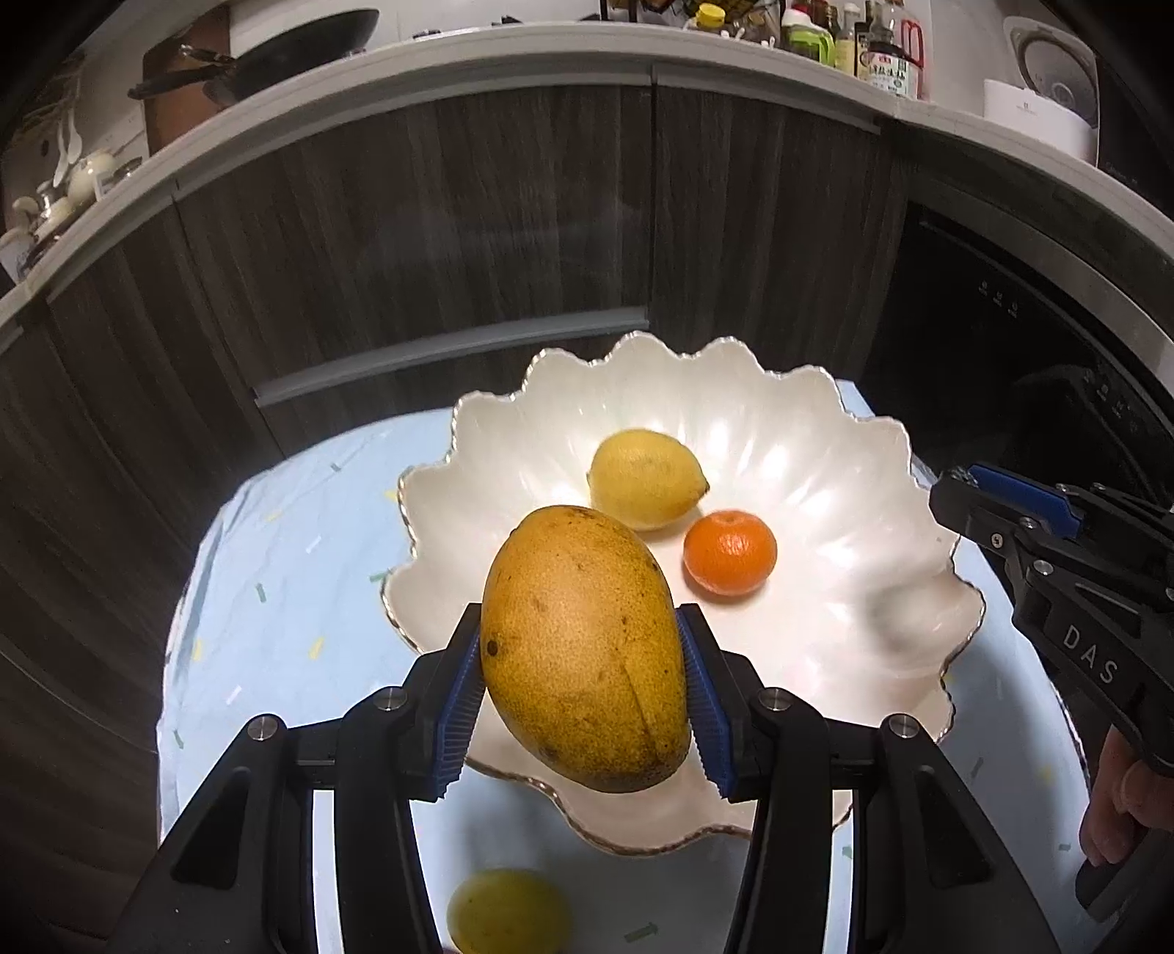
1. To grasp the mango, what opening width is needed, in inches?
1.8 inches
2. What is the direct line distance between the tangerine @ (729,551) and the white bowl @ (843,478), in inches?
4.2 inches
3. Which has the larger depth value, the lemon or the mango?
The lemon
